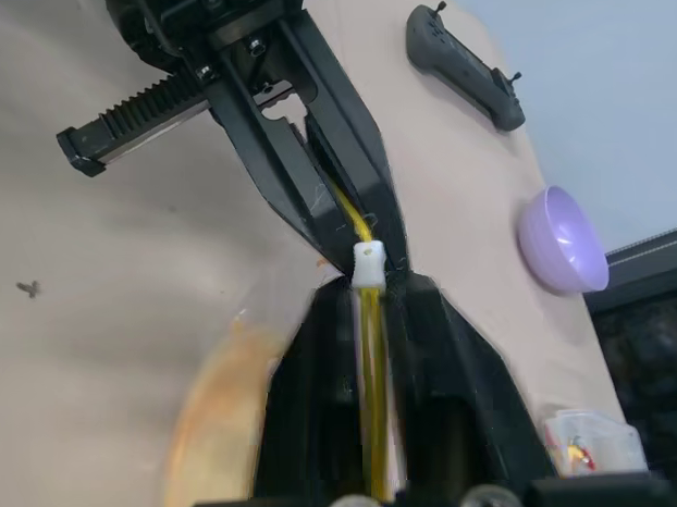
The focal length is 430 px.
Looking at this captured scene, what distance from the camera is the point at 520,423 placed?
65mm

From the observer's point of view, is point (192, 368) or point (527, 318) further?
point (527, 318)

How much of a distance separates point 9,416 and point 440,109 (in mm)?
485

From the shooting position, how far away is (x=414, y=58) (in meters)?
0.496

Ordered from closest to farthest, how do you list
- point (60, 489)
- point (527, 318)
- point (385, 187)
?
point (385, 187) → point (60, 489) → point (527, 318)

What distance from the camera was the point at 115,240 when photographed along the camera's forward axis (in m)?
0.207

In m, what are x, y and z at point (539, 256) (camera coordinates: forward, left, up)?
(0.447, -0.211, -0.003)

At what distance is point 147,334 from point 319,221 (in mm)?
134

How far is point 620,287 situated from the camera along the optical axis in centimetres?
65.7

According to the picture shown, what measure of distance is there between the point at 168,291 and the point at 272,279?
0.063 meters

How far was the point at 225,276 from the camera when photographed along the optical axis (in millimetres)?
238

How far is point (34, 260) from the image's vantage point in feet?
0.597

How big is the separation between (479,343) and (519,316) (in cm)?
40.2

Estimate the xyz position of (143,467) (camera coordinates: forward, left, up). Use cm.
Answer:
(17.8, 8.3, -9.1)

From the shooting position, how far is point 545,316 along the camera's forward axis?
0.475 m

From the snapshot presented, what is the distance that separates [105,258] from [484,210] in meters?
0.394

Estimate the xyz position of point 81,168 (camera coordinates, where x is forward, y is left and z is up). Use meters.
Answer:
(0.135, 0.083, 0.028)

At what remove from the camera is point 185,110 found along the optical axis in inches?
5.27

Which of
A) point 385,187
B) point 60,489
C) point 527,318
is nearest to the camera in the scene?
point 385,187

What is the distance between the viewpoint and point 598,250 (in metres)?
0.483

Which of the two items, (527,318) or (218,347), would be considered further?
(527,318)

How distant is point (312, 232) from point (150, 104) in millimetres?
70

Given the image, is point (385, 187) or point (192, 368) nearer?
point (385, 187)
